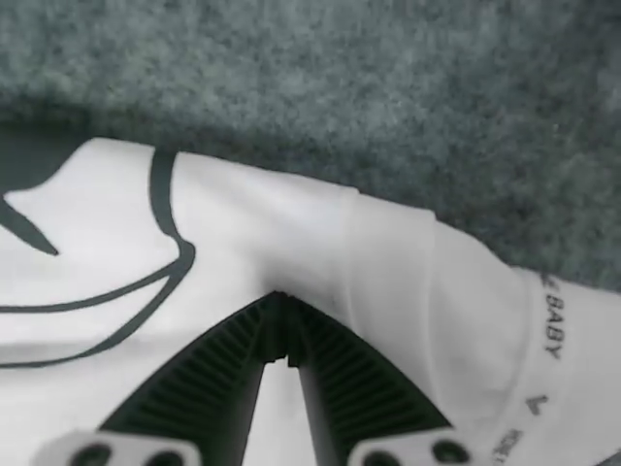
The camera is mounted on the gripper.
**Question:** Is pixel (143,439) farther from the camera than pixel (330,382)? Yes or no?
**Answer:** no

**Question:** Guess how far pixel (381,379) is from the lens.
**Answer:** By my estimate, pixel (381,379) is 10.2 centimeters from the camera.

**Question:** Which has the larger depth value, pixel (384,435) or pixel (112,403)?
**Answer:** Of pixel (384,435) and pixel (112,403), the one sitting further away is pixel (112,403).

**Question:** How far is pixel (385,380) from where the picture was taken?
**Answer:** Pixel (385,380) has a depth from the camera of 10.1 centimeters.

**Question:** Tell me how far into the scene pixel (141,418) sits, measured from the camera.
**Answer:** Pixel (141,418) lies at roughly 8.9 centimeters from the camera.

